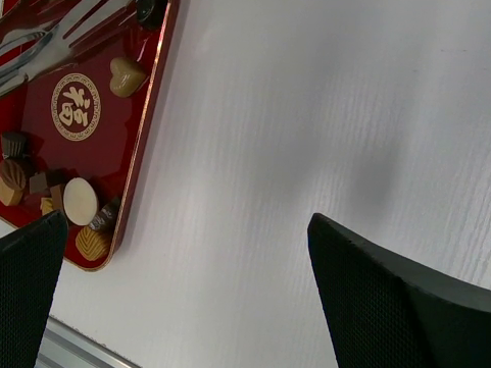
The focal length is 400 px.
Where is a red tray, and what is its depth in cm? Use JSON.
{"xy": [106, 159], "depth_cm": 31.8}
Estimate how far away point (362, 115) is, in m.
0.227
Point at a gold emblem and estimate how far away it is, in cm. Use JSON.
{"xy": [75, 100], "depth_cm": 32.9}
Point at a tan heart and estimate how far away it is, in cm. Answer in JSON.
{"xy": [129, 75], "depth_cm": 28.9}
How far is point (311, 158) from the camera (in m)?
0.243
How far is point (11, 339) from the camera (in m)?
0.105
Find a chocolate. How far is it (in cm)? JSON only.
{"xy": [104, 220], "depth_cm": 30.3}
